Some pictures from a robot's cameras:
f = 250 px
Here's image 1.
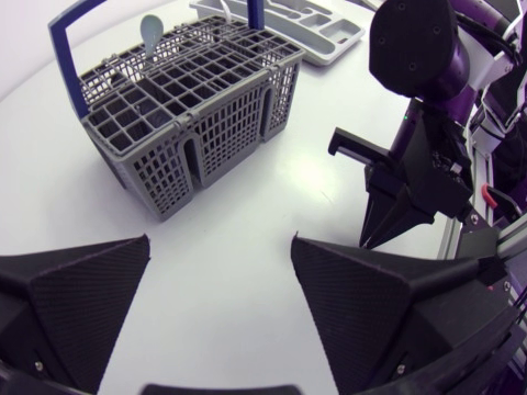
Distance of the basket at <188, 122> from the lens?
16.4 cm
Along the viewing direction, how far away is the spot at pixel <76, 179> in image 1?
25.6 cm
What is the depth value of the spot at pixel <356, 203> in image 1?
28.8 cm
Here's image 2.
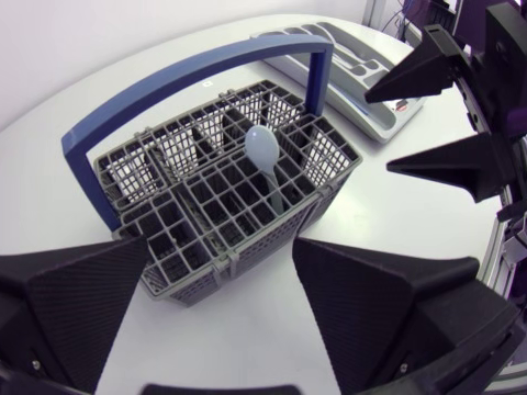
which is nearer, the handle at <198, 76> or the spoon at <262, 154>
the handle
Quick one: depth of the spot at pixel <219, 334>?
24.1 cm
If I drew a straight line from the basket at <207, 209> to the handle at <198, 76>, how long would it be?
10.3 cm
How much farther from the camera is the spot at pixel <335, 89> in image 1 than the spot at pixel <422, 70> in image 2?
25.1 cm
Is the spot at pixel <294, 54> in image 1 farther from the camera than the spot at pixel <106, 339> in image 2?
yes
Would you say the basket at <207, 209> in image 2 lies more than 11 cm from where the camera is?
yes
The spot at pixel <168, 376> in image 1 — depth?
17.7 cm
